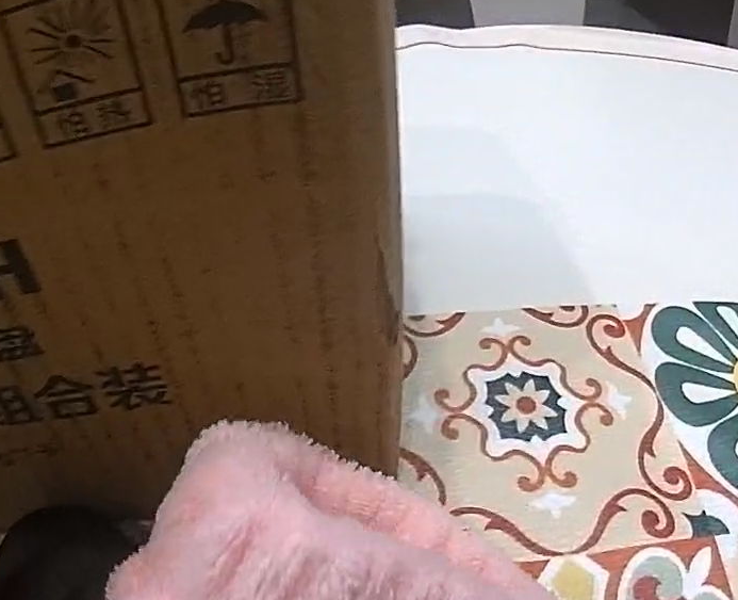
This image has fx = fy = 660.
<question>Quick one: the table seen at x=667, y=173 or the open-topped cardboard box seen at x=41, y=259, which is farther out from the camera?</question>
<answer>The table is more distant.</answer>
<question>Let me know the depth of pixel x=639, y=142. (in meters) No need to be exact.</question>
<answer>Close to 0.32 m.</answer>
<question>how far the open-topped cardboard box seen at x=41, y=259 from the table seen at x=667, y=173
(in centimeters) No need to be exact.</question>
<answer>Just about 29 cm.</answer>
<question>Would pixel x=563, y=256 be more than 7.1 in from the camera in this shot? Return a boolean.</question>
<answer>true</answer>
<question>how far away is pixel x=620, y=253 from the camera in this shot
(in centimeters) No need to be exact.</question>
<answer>Close to 25 cm.</answer>
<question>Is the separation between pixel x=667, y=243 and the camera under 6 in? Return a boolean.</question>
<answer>false</answer>
